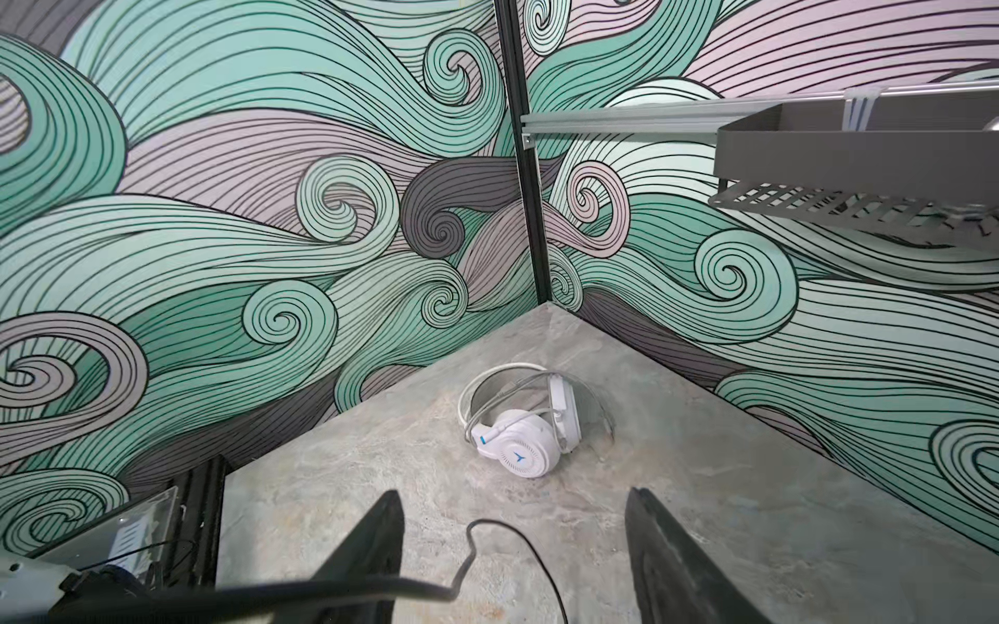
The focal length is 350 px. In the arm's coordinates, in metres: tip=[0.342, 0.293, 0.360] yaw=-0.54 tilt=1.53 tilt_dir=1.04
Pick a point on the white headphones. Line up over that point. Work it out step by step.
White headphones: at (522, 440)
Going straight down, the gripper lands: below the image
Gap right in the image: about -0.022 m
Gap up in the image: about 0.262 m
Image right, in the arm's axes = (cos(yaw), sin(yaw)) = (cos(-0.54), sin(-0.54)) = (0.858, -0.514)
Image up, in the arm's axes = (-sin(yaw), cos(yaw)) = (0.514, 0.858)
Move = gap right * image right + gap up * image up = -0.022 * (0.858, -0.514) + 0.262 * (0.514, 0.858) = (0.116, 0.236) m
Goal = tip + move = (0.342, 0.293) + (0.116, 0.236) = (0.458, 0.529) m
Length of the move = sqrt(0.116^2 + 0.236^2) = 0.263 m
Lined up before the move (within 0.02 m)? 0.263 >= 0.02, so no
